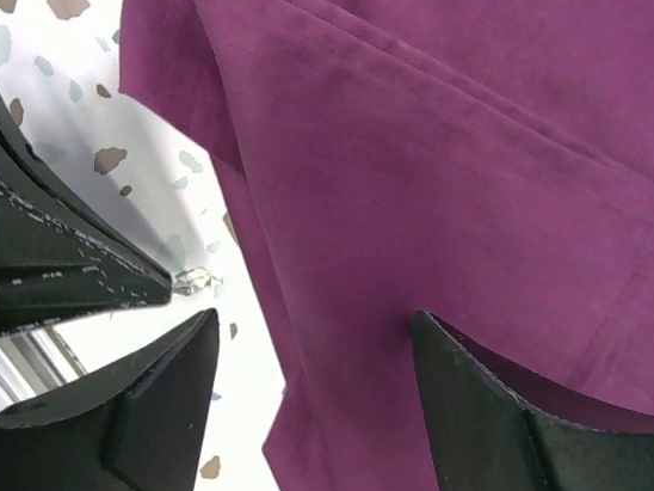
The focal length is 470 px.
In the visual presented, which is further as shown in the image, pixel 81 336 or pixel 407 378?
pixel 81 336

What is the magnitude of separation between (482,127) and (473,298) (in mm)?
52

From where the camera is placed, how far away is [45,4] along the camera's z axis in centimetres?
23.0

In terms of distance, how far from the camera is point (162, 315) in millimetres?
253

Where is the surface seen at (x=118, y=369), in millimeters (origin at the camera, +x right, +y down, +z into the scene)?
(-42, 25, 93)

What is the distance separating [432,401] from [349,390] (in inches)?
1.84

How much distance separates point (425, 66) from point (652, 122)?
0.074 metres

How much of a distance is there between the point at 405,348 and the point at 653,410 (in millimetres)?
90

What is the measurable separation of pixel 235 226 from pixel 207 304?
77 mm

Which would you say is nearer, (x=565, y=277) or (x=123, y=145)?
(x=565, y=277)

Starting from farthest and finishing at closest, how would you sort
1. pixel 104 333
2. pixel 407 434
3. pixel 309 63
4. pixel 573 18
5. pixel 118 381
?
pixel 104 333
pixel 407 434
pixel 573 18
pixel 309 63
pixel 118 381

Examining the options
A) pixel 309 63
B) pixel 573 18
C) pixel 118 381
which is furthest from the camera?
pixel 573 18

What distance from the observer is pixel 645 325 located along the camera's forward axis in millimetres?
152

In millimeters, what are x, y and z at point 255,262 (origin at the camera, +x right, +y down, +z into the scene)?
(-29, 7, 190)

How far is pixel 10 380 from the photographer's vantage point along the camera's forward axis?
10.89 inches

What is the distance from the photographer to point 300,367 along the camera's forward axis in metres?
0.190

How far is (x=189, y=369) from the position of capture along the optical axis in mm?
113

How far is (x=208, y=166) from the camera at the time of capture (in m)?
0.234

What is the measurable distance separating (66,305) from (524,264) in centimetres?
18.0

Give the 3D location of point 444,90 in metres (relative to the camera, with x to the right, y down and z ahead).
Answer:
(0.031, -0.040, 0.124)

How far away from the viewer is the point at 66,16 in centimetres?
22.9

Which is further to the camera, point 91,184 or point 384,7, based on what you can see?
point 91,184

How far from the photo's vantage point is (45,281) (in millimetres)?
186
